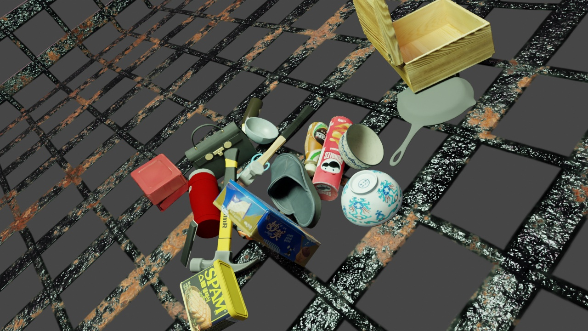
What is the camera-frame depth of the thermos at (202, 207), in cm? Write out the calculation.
Opposite edges: (203, 168), (206, 238)
Real size parallel to the image plane ≈ 19.4 cm
Size in the image = √((206 − 203)² + (238 − 168)²) = 70 px
Focal length ≈ 420 px
Depth = focal length × real size / size in the image = 420 × 19.4 / 70 = 116.4 cm
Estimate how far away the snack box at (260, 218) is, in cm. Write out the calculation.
Opposite edges: (220, 193), (311, 256)
Real size parallel to the image plane ≈ 24.5 cm
Size in the image = √((311 − 220)² + (256 − 193)²) = 111 px
Depth = focal length × real size / size in the image = 420 × 24.5 / 111 = 92.7 cm
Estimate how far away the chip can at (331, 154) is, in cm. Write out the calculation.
Opposite edges: (341, 116), (322, 200)
Real size parallel to the image plane ≈ 22.2 cm
Size in the image = √((341 − 322)² + (200 − 116)²) = 86 px
Depth = focal length × real size / size in the image = 420 × 22.2 / 86 = 108.4 cm
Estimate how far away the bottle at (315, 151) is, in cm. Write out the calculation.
Opposite edges: (324, 123), (309, 176)
Real size parallel to the image plane ≈ 14.9 cm
Size in the image = √((324 − 309)² + (176 − 123)²) = 55 px
Depth = focal length × real size / size in the image = 420 × 14.9 / 55 = 113.8 cm
